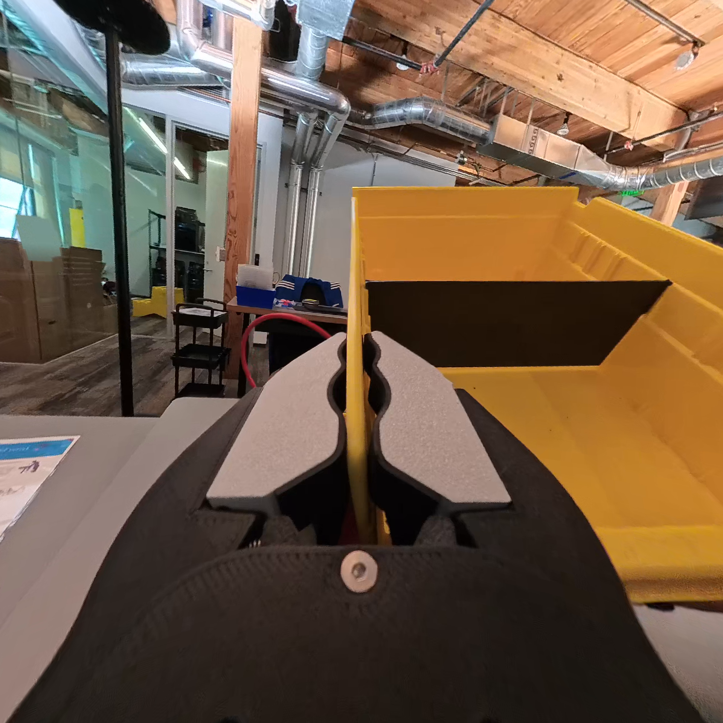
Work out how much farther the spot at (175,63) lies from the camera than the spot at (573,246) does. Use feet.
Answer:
7.9 ft
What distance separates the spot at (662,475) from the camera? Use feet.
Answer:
0.6 ft
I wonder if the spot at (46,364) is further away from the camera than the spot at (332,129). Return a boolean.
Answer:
False
